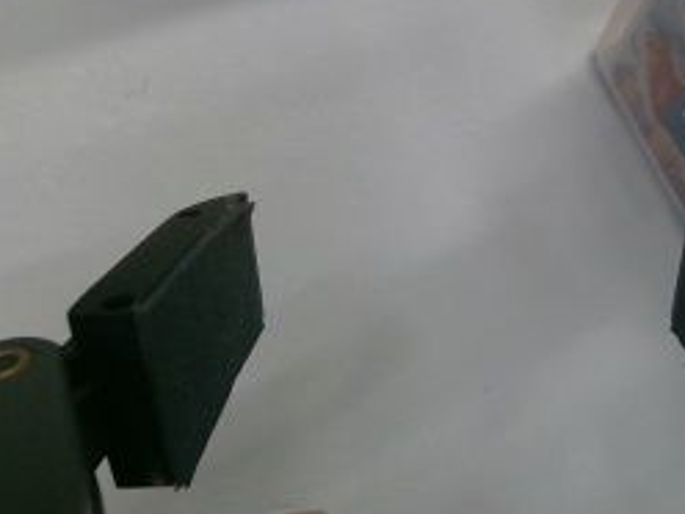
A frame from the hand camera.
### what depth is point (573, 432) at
138 mm

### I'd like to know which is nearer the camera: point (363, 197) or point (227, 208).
point (227, 208)

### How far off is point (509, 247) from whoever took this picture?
157 mm

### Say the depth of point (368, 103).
174 mm

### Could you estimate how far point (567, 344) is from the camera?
147 mm

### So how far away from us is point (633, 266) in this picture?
156 mm

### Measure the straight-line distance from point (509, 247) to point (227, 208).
85 mm

